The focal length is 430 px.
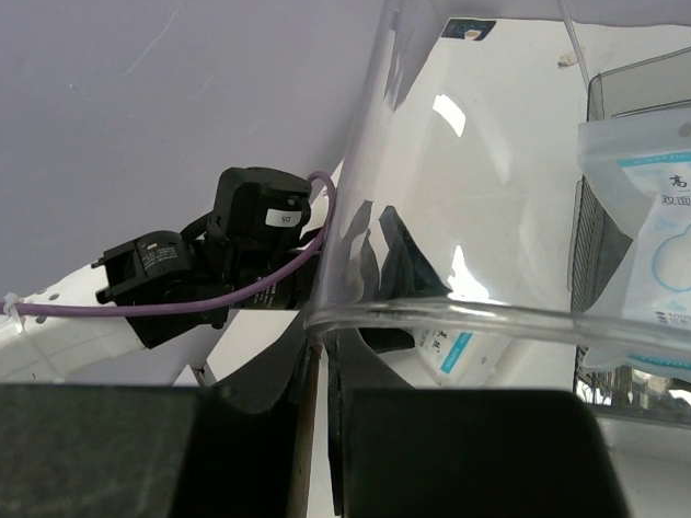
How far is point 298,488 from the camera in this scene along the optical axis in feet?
0.281

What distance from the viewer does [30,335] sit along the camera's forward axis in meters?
0.284

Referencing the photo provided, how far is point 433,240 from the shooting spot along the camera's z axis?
53.6 cm

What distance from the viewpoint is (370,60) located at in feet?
2.400

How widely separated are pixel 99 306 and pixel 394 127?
518mm

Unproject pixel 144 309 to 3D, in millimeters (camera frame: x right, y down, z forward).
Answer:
(-136, 34, 288)

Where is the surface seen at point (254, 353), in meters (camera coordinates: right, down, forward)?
(-0.145, 0.150, 0.679)

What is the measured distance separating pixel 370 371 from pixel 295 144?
66.5cm

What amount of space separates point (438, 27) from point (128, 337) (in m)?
0.668

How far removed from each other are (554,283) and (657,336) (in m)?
0.199

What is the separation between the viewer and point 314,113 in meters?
0.707

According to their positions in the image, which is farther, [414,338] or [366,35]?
[366,35]

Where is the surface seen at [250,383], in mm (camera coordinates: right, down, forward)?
(-18, 23, 79)

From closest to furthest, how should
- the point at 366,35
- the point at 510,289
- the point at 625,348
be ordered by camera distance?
the point at 625,348, the point at 510,289, the point at 366,35

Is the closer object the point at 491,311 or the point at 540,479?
the point at 540,479

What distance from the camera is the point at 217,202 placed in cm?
33.1

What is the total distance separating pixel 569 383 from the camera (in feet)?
1.251

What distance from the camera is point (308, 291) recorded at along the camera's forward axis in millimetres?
376

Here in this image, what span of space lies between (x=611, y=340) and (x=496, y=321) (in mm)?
195

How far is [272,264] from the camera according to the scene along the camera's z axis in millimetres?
345

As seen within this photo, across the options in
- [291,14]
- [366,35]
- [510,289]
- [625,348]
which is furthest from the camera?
[366,35]

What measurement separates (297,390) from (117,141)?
0.594 metres

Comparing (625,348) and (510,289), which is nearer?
(625,348)
